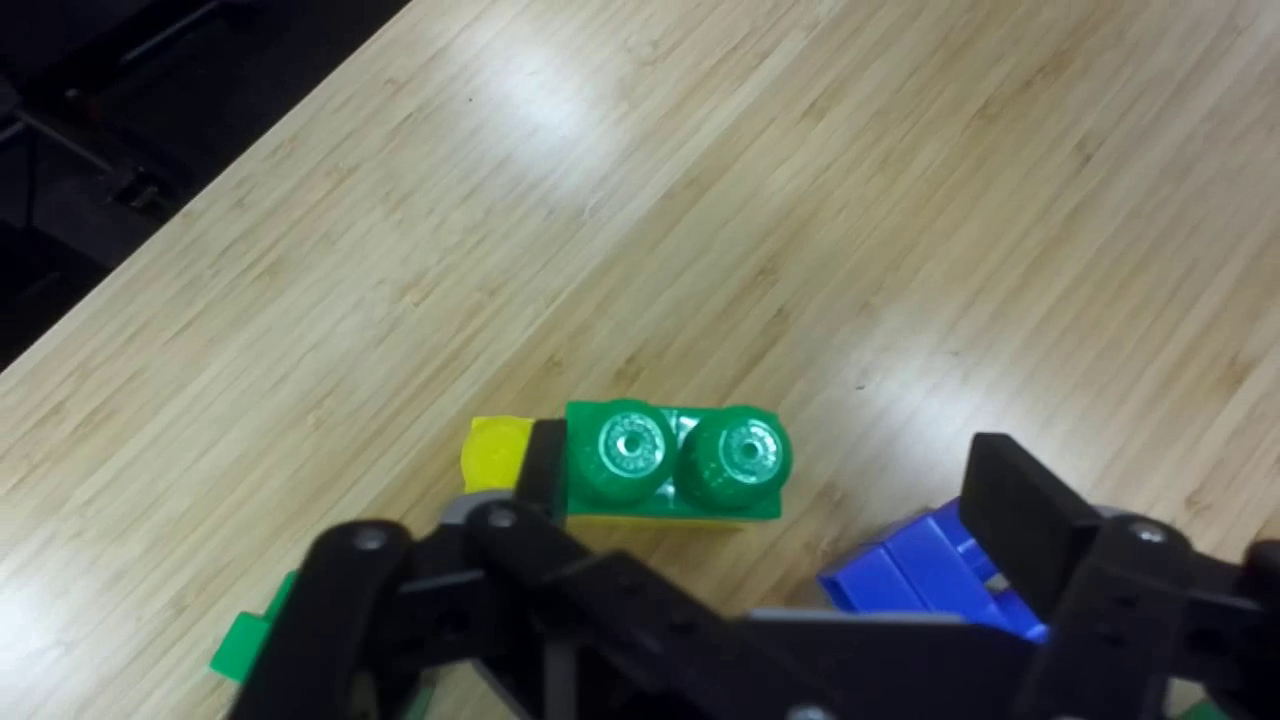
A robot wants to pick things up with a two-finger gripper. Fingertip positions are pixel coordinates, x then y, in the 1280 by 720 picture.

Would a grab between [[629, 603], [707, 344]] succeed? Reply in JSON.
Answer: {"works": true}

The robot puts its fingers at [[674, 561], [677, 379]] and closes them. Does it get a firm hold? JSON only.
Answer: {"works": true}

